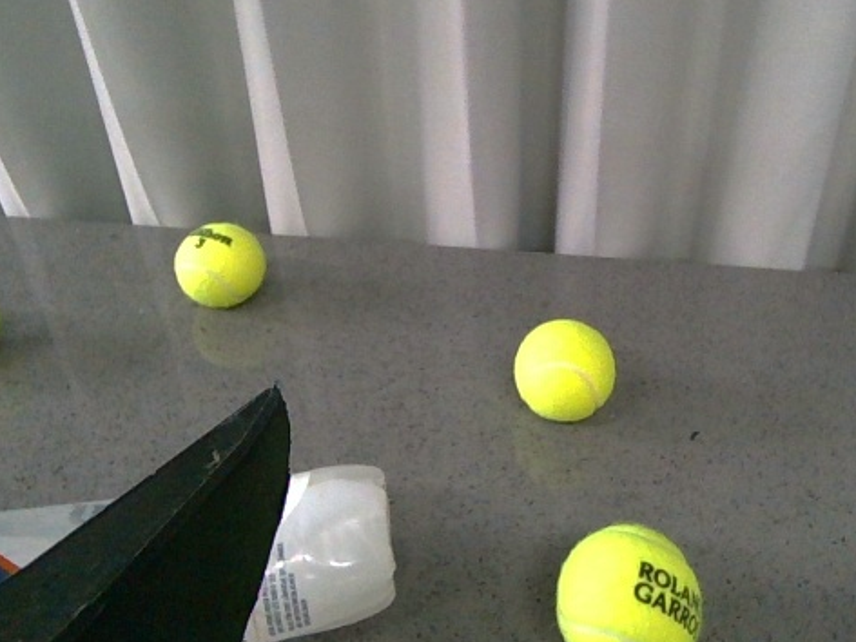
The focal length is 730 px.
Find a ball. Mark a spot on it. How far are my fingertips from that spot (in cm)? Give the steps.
Where the fingertips would meet: pixel (576, 414), depth ≈ 10.0 cm
Ball: pixel (630, 610), depth ≈ 31.3 cm
Forward = object depth − fingertip depth = 31.3 − 10.0 = 21.3 cm
Right of the fingertips ≈ 4.0 cm
Down from the fingertips ≈ 13.4 cm
Total distance = √(forward² + right² + down²) = √(21.3² + 4.0² + 13.4²) = 25.5 cm
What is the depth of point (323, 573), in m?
0.333
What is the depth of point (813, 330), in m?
0.597
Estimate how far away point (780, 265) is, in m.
0.689
